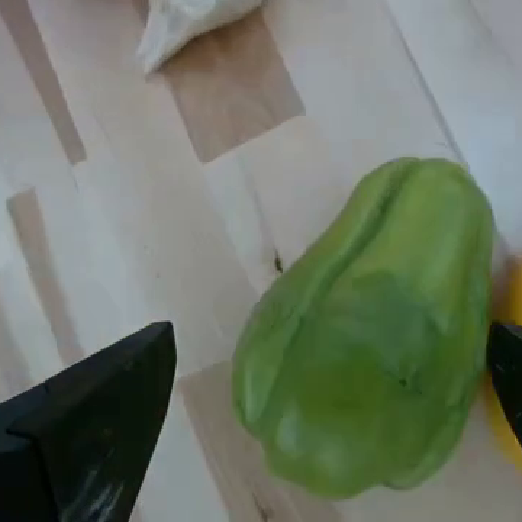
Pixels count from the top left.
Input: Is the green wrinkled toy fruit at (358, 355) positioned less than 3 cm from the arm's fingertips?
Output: Yes.
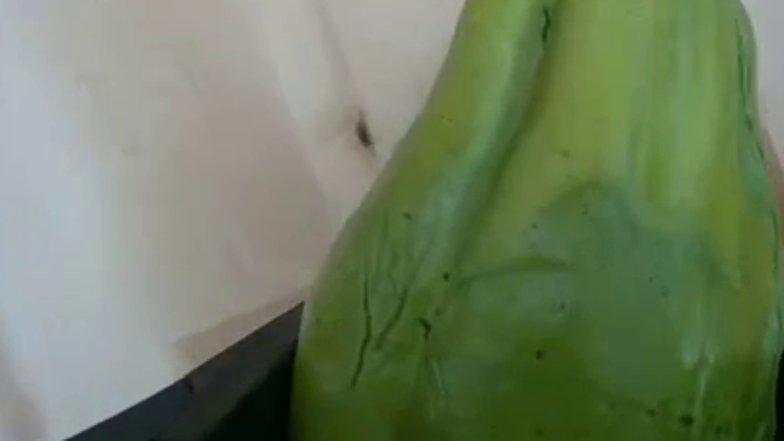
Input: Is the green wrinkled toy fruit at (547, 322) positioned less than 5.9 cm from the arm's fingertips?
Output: Yes.
